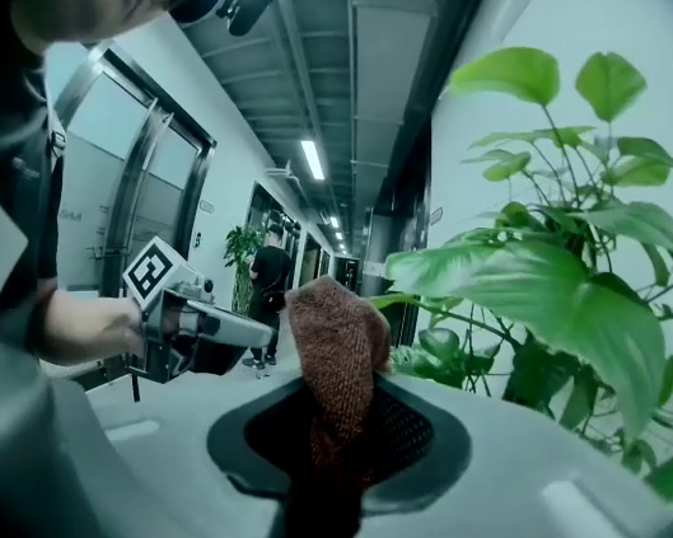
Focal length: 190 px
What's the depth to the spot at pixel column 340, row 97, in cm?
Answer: Its depth is about 192.2 centimeters.
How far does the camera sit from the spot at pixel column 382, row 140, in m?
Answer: Its depth is about 2.200 meters.
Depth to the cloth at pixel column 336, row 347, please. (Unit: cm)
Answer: It's 8.6 centimeters away.
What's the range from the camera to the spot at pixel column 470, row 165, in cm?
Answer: 102.8 centimeters, roughly.
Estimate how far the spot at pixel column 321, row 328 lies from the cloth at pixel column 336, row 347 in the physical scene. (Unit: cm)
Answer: Around 1.2 centimeters.
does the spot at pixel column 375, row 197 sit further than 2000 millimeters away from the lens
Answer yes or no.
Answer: yes
